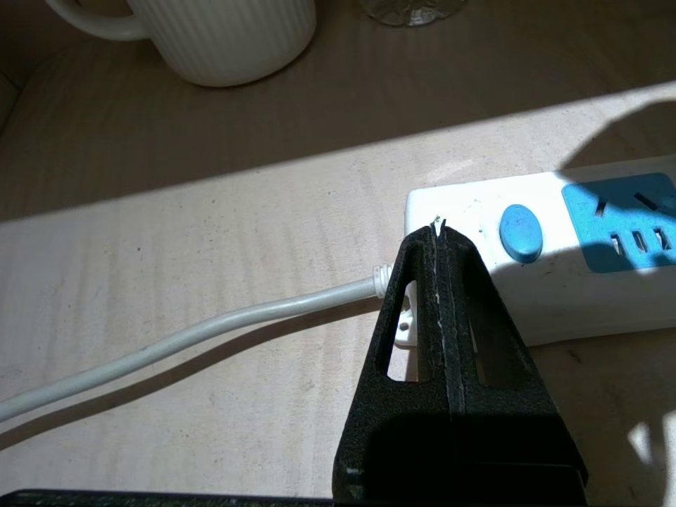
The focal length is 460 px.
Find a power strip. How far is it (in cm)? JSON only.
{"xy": [646, 282], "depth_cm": 12.6}
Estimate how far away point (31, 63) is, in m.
0.294
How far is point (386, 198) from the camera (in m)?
0.194
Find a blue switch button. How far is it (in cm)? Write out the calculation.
Location: (521, 232)
Edges: (498, 233), (542, 233)
Size in pixels = 542 - 498 = 44 px
True size ≈ 1.2 cm
Depth = focal length · true size / size in pixels = 460 · 1.2 / 44 = 12.5 cm
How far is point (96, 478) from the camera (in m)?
0.149
